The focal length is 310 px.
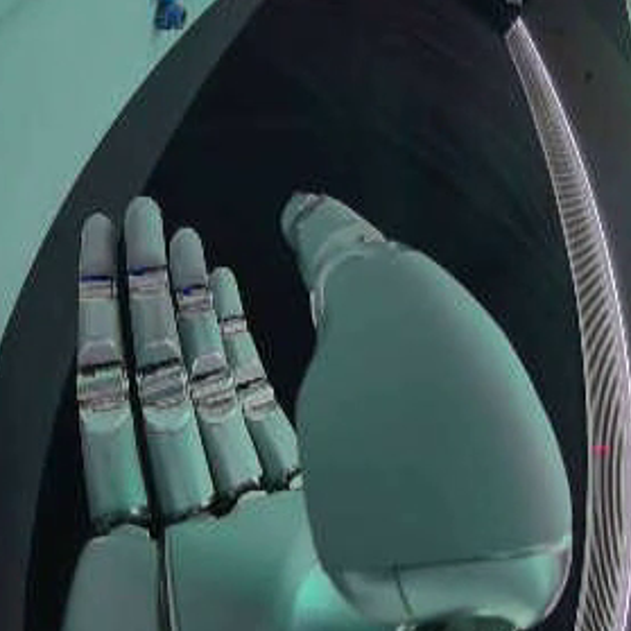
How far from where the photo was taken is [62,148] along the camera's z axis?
13.7 cm

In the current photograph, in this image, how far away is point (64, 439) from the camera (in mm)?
230

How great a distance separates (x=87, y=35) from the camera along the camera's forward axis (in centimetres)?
11.6

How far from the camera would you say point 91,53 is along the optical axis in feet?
0.420

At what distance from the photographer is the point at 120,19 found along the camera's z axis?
13.9 centimetres

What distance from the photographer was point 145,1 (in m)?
0.153

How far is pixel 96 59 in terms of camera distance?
13.5cm
